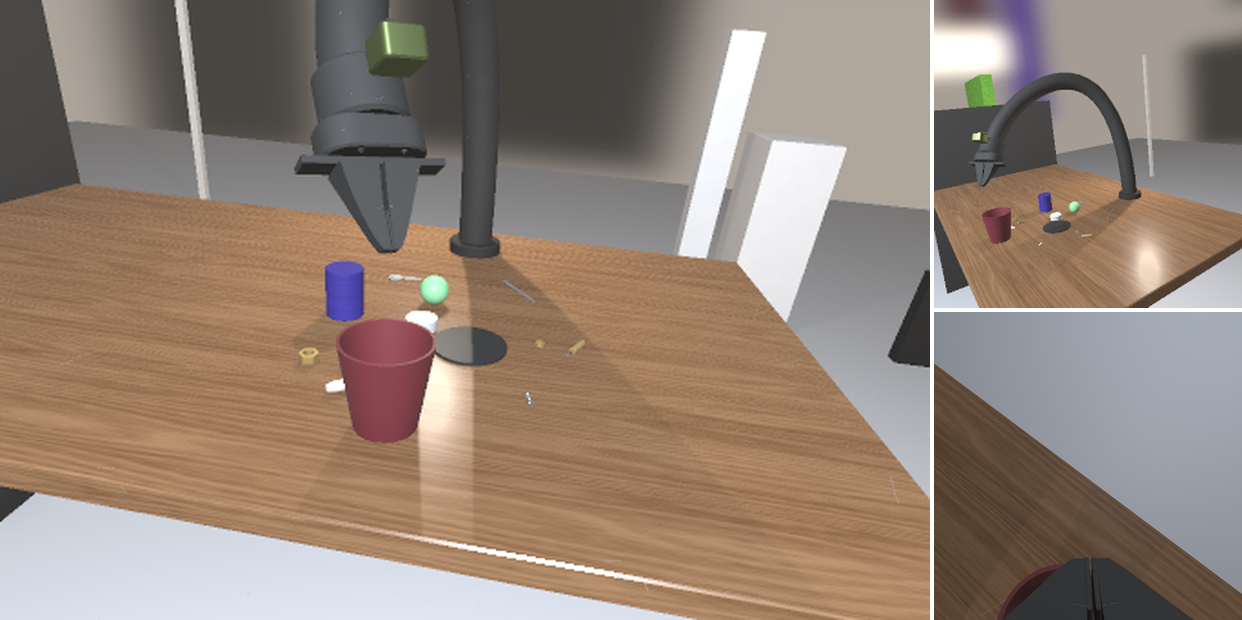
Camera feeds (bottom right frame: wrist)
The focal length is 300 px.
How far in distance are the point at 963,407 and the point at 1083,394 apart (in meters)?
0.799

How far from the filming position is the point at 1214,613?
0.282 m

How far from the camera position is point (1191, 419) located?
1.104 m

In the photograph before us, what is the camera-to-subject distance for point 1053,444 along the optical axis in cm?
102.6

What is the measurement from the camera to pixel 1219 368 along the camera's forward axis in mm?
1210

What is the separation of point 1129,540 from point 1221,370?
1.119 metres

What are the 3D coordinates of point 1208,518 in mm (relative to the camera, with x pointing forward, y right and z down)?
(953, 377, 164)

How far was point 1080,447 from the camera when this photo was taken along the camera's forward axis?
40.46 inches

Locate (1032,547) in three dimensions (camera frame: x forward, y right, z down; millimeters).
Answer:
(295, -56, 81)

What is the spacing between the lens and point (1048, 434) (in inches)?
41.00

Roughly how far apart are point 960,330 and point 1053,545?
4.024 ft

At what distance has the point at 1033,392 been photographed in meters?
1.111

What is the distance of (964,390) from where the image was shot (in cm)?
36.8

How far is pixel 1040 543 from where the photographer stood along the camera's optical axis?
0.297 metres

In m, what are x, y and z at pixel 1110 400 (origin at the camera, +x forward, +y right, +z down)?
(1.117, 0.084, -0.245)

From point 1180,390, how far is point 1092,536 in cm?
98.9
